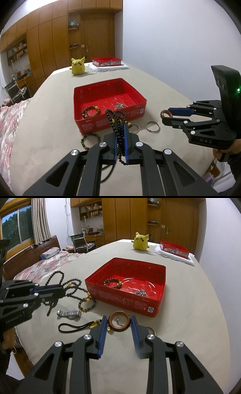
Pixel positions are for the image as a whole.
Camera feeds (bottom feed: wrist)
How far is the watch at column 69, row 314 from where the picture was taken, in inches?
10.9 in.
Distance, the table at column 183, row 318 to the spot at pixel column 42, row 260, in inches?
100.6 in.
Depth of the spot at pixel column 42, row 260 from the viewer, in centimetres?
162.4 cm.
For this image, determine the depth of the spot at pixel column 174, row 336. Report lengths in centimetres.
21.9 cm.
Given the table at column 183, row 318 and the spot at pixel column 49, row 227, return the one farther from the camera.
The spot at pixel column 49, row 227.
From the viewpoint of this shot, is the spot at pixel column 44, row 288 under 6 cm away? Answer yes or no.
No.
